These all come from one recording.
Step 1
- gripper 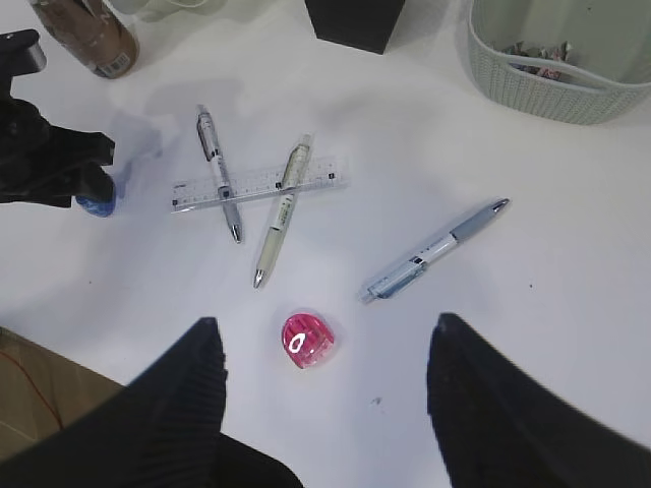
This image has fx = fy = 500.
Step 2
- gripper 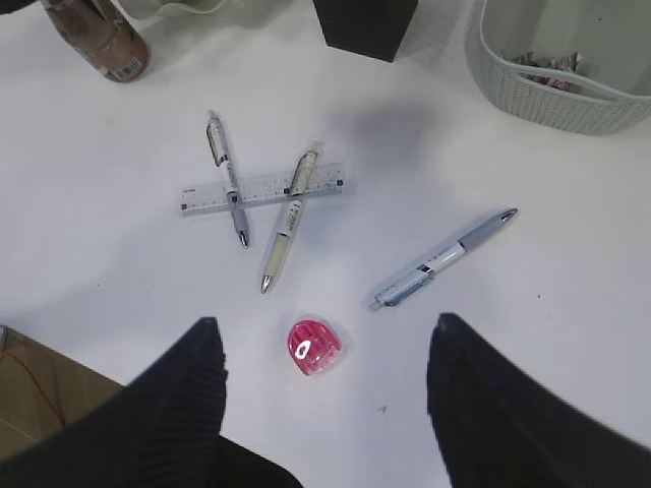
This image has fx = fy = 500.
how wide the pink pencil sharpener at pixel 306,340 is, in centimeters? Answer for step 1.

4.1 cm.

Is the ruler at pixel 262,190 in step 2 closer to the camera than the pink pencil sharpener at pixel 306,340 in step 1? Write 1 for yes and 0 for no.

0

